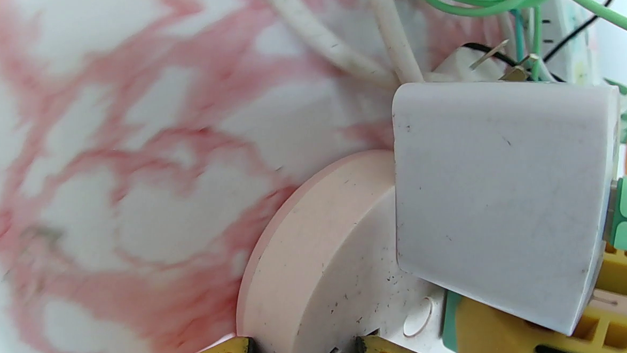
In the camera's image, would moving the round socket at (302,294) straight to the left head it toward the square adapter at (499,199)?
No.
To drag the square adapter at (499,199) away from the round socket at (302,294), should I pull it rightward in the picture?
Yes.
